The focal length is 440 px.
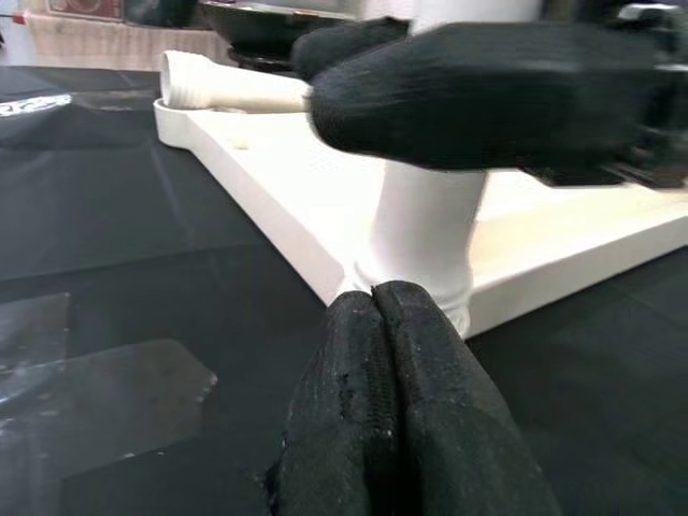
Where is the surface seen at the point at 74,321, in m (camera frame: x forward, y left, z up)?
(0.191, 0.119, -0.028)

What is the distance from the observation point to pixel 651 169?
0.086 m

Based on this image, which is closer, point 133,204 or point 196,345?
point 196,345

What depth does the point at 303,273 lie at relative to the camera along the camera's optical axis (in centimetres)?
23.1

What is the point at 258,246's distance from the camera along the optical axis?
0.854 ft

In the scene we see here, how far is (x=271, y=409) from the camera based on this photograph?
0.552ft

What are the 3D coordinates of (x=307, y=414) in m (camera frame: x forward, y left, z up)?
(0.061, 0.006, -0.022)

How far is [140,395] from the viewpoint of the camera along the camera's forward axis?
16.5 cm

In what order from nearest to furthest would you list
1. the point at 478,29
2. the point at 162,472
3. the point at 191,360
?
the point at 478,29
the point at 162,472
the point at 191,360

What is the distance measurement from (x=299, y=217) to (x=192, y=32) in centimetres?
94.6

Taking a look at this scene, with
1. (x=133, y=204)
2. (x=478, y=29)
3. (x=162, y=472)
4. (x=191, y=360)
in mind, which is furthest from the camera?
(x=133, y=204)

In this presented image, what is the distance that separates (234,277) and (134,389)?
0.264 feet

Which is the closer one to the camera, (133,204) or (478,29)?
(478,29)

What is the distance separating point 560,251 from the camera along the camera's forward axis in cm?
21.6

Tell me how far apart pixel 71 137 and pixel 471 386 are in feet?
1.295

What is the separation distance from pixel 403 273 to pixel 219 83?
0.298 metres

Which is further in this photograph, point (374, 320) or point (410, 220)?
point (410, 220)

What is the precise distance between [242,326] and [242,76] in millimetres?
267

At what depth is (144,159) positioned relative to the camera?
1.126 ft

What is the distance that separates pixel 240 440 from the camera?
0.156 m

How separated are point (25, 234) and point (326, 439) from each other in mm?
253

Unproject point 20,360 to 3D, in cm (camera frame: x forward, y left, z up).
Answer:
(17.0, 12.7, -4.0)

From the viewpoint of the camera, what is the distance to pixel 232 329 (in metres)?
0.202
